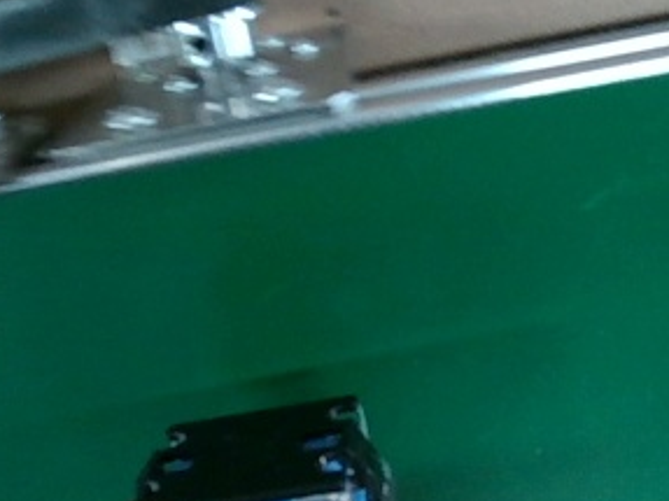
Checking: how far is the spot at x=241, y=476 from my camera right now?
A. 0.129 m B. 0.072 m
A. 0.129 m

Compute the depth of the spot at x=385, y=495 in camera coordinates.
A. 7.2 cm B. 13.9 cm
B. 13.9 cm

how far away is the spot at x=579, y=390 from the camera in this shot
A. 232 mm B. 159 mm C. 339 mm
B. 159 mm

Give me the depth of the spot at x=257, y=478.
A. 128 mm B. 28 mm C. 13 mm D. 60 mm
A. 128 mm

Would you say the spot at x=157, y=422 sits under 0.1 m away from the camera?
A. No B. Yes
A. No

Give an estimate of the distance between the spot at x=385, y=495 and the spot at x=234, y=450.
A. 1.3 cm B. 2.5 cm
B. 2.5 cm

